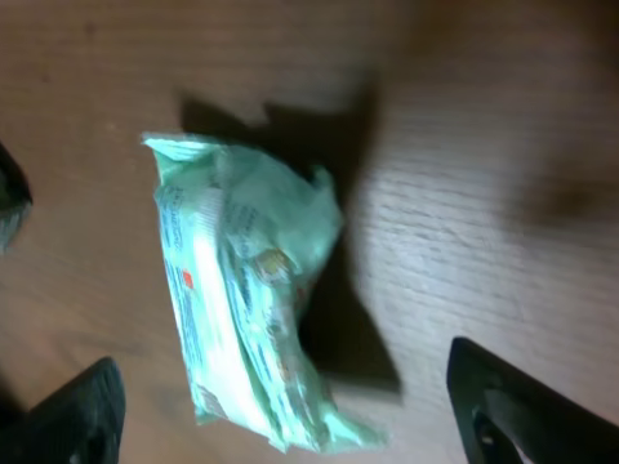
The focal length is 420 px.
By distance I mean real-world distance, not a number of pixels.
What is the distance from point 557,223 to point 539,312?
2.7cm

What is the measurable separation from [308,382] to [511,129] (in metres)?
0.087

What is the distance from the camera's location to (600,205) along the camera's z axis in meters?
0.102

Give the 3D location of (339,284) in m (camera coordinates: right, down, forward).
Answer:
(0.010, 0.018, 0.145)

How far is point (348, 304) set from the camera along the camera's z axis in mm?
147

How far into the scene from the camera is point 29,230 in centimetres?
22.3

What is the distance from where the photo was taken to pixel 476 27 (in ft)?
0.315

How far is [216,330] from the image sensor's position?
12.1 centimetres

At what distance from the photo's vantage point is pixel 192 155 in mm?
128

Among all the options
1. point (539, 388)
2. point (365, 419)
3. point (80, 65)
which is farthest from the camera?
point (365, 419)

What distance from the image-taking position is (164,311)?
199 mm

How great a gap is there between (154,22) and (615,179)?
133 millimetres

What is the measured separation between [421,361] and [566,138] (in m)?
0.082

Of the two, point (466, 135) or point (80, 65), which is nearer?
point (466, 135)

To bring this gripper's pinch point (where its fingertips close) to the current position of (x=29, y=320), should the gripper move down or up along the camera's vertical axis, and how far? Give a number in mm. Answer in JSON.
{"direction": "down", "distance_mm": 28}

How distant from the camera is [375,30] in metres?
0.104

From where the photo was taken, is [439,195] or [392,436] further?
[392,436]

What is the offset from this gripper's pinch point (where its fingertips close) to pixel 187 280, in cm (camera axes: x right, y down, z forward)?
(-2.7, -2.0, 2.5)

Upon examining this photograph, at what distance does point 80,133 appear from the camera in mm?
167

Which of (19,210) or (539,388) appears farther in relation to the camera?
(19,210)

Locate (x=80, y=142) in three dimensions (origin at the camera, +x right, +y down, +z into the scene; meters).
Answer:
(-0.098, -0.038, 0.170)

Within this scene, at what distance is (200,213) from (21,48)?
0.405 ft

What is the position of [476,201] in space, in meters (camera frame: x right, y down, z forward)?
(0.043, -0.008, 0.113)

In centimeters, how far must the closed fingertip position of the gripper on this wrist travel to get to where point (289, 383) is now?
2.9

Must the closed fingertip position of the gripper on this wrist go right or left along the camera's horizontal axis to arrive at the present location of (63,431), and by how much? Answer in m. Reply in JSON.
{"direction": "left", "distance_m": 0.033}

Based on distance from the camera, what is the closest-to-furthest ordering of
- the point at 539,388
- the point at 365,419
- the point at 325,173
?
the point at 539,388 < the point at 325,173 < the point at 365,419
